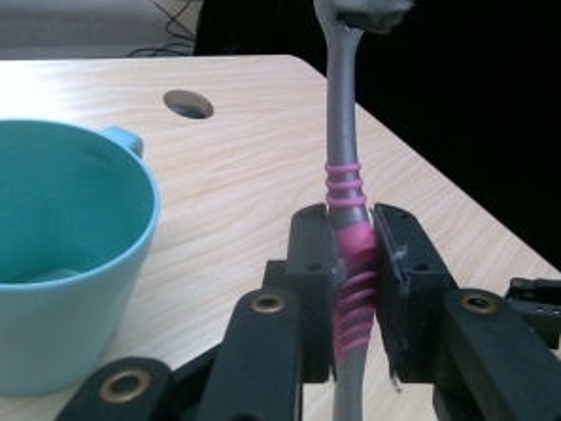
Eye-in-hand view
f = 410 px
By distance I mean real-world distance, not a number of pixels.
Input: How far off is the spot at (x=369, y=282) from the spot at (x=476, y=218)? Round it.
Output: 44 centimeters
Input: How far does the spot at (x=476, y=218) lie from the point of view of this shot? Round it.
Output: 47 centimeters
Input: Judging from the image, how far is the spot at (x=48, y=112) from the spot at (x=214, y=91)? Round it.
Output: 17 centimeters
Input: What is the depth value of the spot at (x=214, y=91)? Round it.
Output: 45 centimeters
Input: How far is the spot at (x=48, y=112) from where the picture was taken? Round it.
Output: 33 centimeters
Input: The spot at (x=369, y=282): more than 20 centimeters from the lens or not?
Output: no
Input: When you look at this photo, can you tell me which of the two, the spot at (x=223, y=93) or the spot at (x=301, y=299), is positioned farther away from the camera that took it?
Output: the spot at (x=223, y=93)
